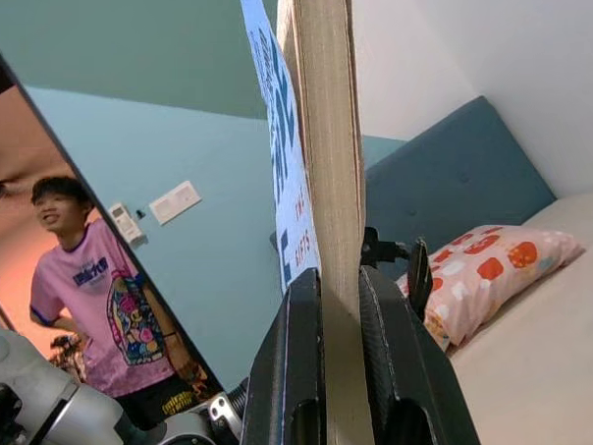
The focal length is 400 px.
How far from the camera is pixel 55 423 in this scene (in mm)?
302

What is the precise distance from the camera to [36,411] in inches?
11.75

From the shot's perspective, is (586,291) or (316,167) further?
(586,291)

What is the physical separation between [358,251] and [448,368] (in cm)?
3.8

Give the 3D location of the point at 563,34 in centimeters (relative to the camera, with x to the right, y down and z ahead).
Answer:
(59.4, -41.8, 87.0)

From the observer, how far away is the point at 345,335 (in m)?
0.10

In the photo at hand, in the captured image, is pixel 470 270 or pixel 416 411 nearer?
pixel 416 411

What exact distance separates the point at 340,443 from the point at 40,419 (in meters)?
0.30

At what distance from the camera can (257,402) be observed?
6.7 cm

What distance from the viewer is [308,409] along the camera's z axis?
6.4 cm

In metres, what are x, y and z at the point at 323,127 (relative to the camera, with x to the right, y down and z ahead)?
(0.007, -0.026, 0.108)

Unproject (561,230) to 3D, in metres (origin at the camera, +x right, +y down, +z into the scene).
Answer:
(0.691, 0.020, 1.021)

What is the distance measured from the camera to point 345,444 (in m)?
0.10

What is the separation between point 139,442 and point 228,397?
0.08 m

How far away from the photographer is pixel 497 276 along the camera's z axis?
870mm

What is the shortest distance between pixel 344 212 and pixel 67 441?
1.057 ft

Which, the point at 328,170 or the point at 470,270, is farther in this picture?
the point at 470,270

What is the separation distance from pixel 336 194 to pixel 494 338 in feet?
2.81

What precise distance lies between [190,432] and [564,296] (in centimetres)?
80.0

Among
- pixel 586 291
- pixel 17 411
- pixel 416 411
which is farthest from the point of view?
pixel 586 291

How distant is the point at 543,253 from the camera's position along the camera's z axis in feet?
2.84

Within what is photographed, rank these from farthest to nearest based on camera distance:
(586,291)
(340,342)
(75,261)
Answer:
1. (75,261)
2. (586,291)
3. (340,342)

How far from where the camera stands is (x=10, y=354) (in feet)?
1.03
